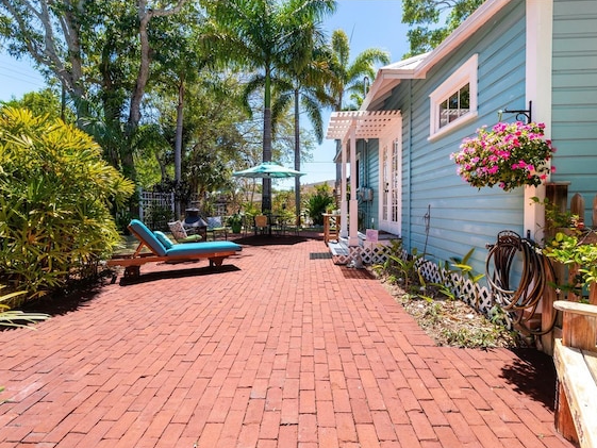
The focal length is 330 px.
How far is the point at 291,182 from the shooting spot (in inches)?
1099

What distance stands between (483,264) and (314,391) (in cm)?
275

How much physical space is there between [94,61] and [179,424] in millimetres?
17415

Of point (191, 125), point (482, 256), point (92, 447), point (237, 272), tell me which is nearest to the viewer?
point (92, 447)

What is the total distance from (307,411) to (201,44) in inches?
564

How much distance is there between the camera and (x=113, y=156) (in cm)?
1312

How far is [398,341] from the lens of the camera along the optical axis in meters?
3.23

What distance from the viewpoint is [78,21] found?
488 inches

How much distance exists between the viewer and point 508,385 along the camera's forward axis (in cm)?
243

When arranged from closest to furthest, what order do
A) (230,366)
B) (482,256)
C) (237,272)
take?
1. (230,366)
2. (482,256)
3. (237,272)

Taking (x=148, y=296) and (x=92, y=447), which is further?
(x=148, y=296)

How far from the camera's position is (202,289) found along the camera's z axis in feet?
17.0

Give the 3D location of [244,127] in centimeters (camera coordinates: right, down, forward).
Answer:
(-370, -659, 2279)

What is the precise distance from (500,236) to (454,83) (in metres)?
2.41

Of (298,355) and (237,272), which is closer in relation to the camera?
(298,355)

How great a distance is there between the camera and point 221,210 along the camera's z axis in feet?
60.5

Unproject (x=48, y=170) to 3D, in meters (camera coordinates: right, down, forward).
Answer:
(-3.38, -0.72, 4.51)

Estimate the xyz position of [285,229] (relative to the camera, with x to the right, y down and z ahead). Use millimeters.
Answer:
(-594, 249, 15498)

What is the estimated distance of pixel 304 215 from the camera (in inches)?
725

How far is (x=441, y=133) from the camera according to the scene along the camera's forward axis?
16.3 feet

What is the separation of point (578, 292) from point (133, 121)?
15030mm

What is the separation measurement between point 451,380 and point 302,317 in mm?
1784

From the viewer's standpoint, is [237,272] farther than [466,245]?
Yes
